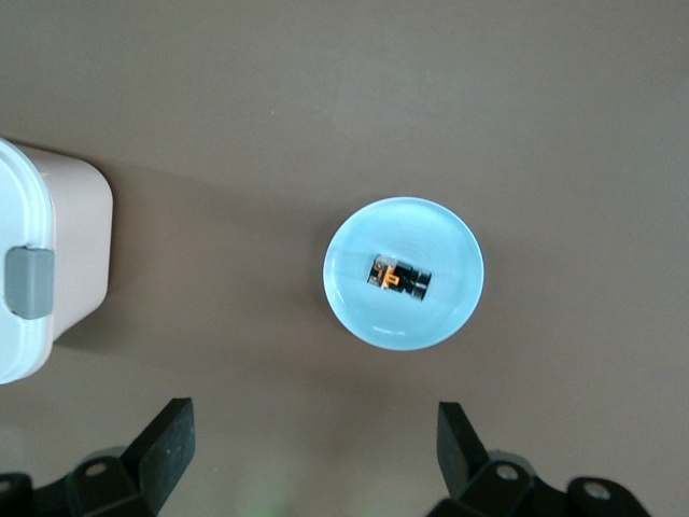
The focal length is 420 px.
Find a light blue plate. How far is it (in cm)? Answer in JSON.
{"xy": [412, 231], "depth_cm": 48.0}
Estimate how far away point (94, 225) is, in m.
0.456
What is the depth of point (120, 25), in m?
0.452
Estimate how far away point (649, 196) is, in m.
0.457
